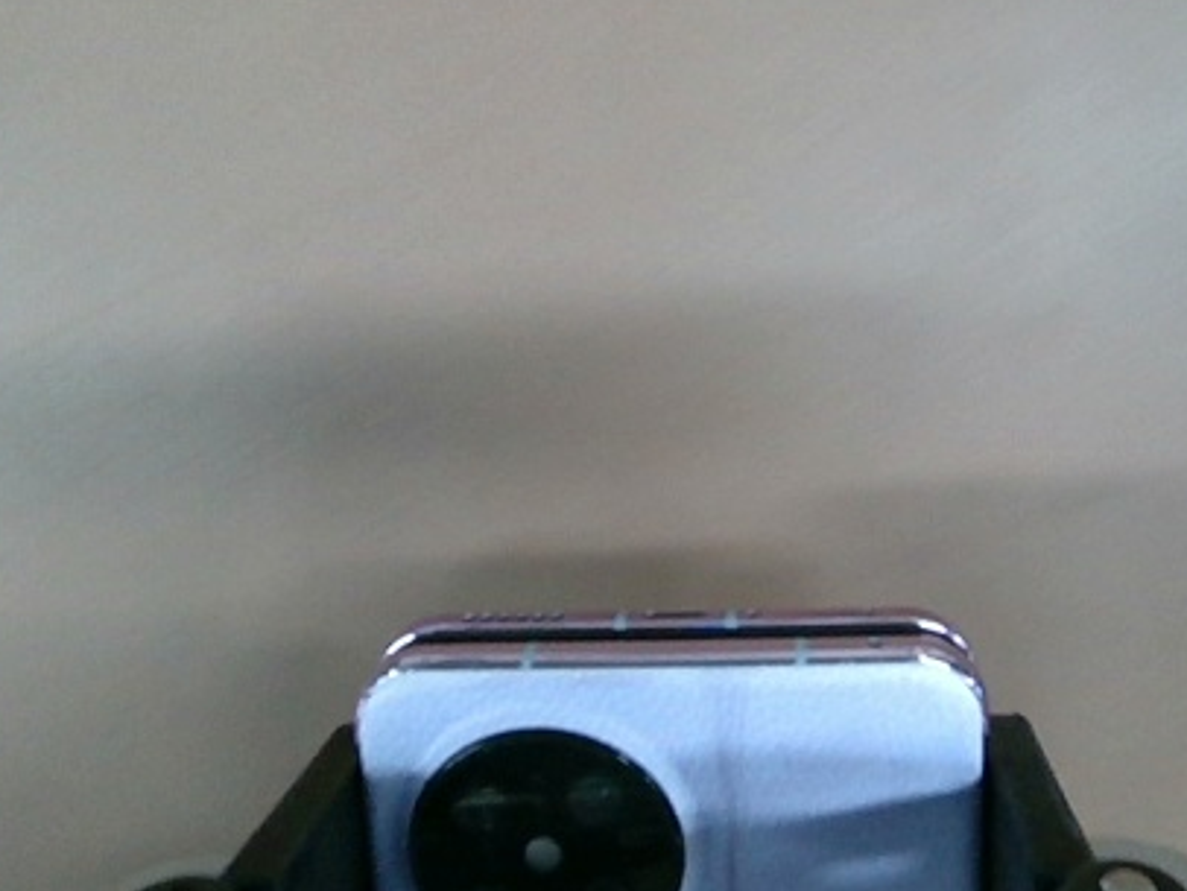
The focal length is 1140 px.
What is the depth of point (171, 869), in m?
0.224
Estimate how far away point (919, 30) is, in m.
0.216
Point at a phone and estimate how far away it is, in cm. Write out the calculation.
Position in the image: (656, 825)
Edge pixels: (372, 823), (980, 823)
Apparent size = 980 - 372 = 608 px
Real size ≈ 7.4 cm
Distance = focal length × real size / apparent size = 1140 × 7.4 / 608 = 13.9 cm
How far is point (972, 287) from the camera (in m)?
0.217
